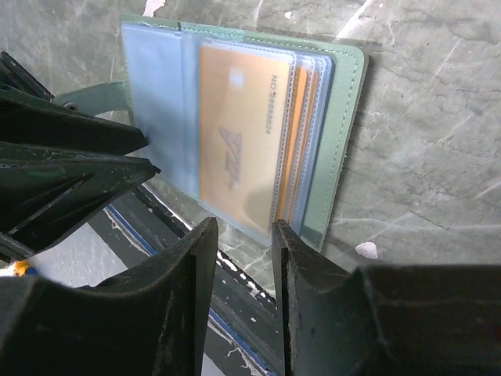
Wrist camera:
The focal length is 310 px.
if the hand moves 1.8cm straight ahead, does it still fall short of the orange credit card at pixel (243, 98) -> yes
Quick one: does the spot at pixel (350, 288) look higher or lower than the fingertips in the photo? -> lower
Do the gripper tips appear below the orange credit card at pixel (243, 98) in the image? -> yes
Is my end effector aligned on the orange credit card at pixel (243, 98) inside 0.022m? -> no
